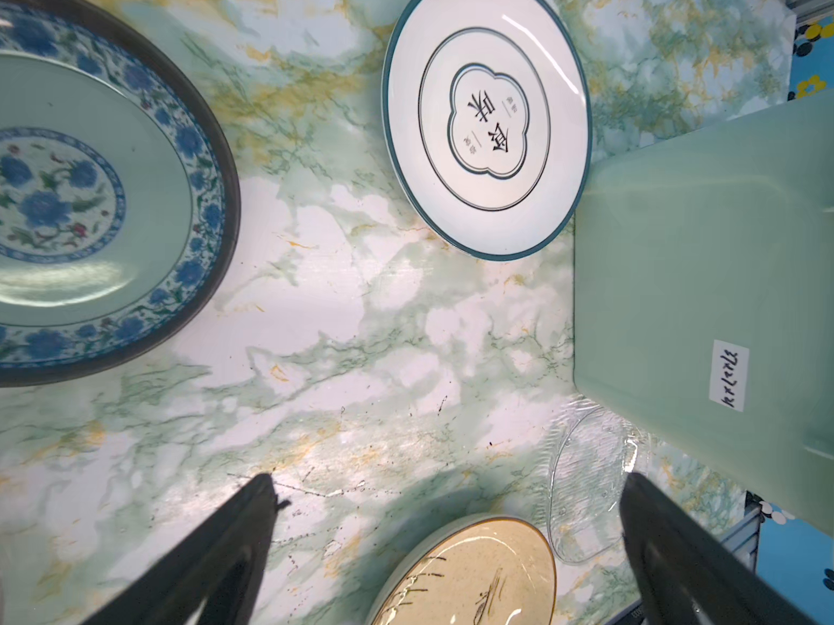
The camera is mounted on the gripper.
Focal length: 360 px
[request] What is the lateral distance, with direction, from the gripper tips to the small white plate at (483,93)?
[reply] 3.0 cm right.
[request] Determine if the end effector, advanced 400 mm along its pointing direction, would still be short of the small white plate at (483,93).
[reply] No.
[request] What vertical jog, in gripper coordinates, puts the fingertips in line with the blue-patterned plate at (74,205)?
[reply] 4.4 cm up.
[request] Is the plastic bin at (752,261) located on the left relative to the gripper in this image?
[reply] No.
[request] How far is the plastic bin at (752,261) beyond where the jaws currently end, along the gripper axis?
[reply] Around 12.4 cm.
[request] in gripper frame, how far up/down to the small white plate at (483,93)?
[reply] 8.6 cm up.
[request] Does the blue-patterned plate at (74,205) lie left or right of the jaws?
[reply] Left.
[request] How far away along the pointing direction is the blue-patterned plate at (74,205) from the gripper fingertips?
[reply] Around 10.1 cm.
